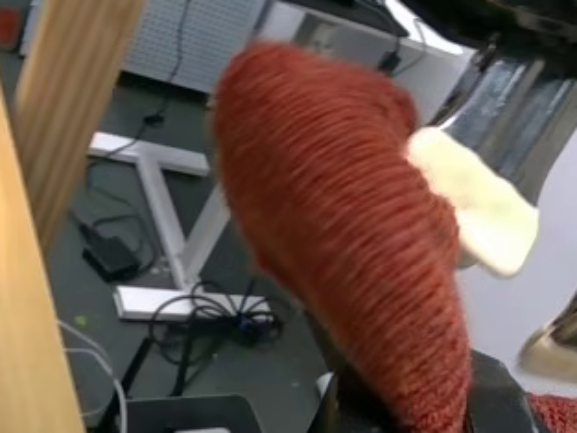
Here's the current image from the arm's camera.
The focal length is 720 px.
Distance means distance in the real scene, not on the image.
Straight-line distance, the spot at pixel (164, 288) to the spot at pixel (354, 271): 120cm.
Measured from the camera, the spot at pixel (369, 315) is 7cm away.
The spot at pixel (404, 262) is at a depth of 7cm.
For the spot at pixel (354, 271) versus the spot at pixel (47, 148), closer to the camera is the spot at pixel (354, 271).
